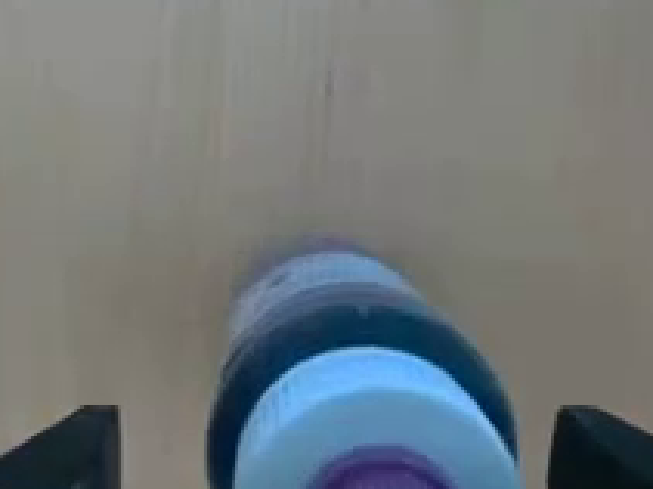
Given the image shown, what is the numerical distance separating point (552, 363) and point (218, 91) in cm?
7.8

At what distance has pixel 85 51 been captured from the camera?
0.583 feet

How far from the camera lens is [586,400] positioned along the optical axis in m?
0.187

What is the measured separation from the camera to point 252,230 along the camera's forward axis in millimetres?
182

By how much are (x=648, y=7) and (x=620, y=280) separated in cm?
4.8

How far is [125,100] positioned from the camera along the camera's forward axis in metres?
0.179

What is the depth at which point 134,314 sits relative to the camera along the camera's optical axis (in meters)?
0.182

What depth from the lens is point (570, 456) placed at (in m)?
0.105

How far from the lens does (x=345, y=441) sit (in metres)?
0.095

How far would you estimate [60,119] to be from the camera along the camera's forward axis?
0.179 metres

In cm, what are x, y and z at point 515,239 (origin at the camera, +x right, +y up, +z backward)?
(3.3, 0.1, -18.4)

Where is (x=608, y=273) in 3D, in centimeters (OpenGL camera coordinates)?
(5.0, -0.5, -18.6)

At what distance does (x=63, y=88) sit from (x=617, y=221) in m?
0.102

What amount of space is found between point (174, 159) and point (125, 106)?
0.51 inches

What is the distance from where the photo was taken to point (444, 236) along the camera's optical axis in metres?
0.183

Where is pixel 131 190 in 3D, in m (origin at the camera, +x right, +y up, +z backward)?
(-0.036, 0.010, -0.180)
